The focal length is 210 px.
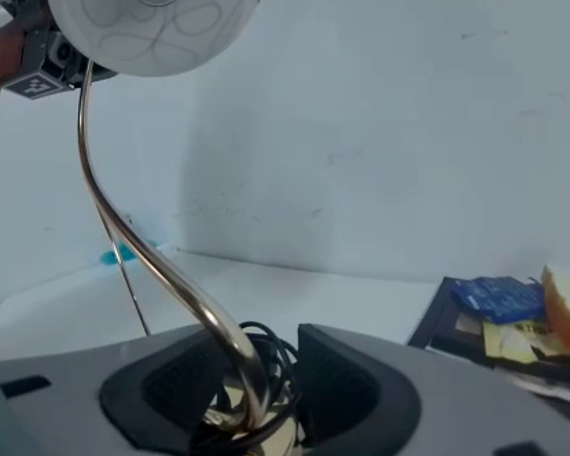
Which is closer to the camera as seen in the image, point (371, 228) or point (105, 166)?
point (371, 228)

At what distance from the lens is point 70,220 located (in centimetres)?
49.8

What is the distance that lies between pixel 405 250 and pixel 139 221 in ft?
2.873

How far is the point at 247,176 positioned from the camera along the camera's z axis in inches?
15.45

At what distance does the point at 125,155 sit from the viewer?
65.4 centimetres

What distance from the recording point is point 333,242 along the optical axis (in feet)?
1.113

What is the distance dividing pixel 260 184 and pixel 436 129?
28.9cm

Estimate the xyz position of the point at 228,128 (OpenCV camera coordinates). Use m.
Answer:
(-0.110, -0.203, 0.384)

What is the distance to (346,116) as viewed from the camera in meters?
0.273

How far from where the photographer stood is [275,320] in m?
0.245

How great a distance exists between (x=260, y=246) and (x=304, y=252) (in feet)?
0.328

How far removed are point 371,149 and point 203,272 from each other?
0.391 metres

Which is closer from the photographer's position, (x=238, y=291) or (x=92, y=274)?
(x=238, y=291)

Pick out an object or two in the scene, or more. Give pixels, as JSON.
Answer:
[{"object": "coiled cord", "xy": [271, 360]}]

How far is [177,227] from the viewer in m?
0.578

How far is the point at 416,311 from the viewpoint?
0.717 feet

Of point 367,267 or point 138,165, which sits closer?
point 367,267

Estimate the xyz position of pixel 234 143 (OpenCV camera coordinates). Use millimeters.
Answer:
(-98, -170, 388)
